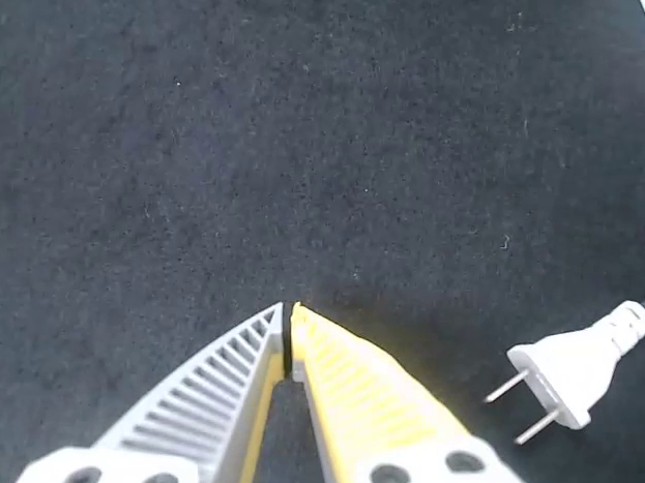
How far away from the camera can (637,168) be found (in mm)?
149

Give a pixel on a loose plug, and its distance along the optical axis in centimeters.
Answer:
[565, 366], 13.0 centimeters

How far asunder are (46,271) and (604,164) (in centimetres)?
18.4

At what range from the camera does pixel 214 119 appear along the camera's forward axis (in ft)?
0.531

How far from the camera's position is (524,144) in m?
0.153

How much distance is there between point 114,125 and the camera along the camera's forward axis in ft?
0.540

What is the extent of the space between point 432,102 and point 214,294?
0.095 metres

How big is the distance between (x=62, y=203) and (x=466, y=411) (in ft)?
0.481

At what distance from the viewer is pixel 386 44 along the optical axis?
16.2 cm

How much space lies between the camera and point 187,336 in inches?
5.84

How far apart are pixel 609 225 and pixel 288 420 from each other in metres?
0.114

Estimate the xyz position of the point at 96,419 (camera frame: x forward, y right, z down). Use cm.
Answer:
(14.5, -7.0, 5.5)

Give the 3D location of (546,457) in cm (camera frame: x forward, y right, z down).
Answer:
(13.5, 6.3, 6.1)

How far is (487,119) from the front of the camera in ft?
0.509

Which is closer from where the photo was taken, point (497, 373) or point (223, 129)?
point (497, 373)

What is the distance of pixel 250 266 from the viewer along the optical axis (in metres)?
0.151

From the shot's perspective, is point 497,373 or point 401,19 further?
point 401,19
